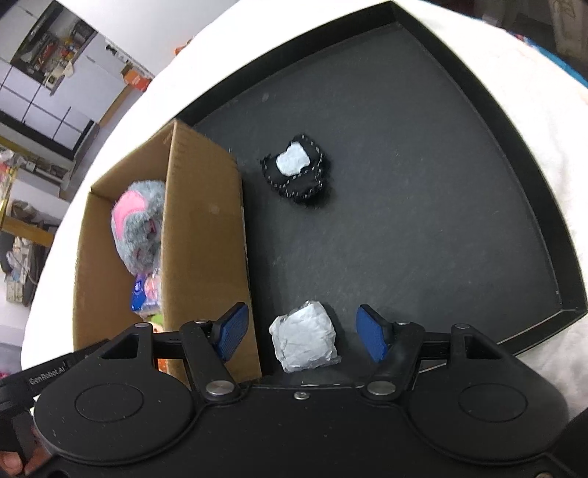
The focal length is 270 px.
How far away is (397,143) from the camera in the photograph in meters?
0.195

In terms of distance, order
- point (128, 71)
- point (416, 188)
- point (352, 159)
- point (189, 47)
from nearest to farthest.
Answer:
point (416, 188)
point (352, 159)
point (189, 47)
point (128, 71)

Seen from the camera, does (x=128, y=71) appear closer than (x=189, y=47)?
No

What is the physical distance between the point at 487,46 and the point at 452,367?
0.285 metres

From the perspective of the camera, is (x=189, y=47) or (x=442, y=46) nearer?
(x=442, y=46)

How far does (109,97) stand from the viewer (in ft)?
5.954

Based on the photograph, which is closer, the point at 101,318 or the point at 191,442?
the point at 191,442

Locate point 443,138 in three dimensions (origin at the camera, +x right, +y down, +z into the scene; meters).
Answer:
(0.110, -0.080, 0.180)

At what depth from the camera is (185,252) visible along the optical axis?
0.148 m

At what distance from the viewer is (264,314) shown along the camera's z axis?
20.5 centimetres

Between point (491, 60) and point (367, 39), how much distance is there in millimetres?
134

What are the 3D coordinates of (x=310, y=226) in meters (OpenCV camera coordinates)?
(0.007, -0.012, 0.209)

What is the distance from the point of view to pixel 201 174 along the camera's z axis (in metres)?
0.184

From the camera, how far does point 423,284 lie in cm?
16.4

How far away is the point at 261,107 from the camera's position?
0.879 ft

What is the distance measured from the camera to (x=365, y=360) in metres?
0.166

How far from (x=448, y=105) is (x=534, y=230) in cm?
12.0

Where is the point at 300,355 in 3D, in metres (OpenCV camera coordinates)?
(0.000, 0.068, 0.156)

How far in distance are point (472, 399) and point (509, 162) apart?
18.3 cm

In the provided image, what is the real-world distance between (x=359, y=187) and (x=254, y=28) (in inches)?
15.06

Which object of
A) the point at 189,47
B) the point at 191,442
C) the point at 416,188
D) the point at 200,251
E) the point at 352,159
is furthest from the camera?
the point at 189,47

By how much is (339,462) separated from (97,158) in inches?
29.58

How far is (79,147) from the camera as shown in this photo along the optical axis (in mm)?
2233
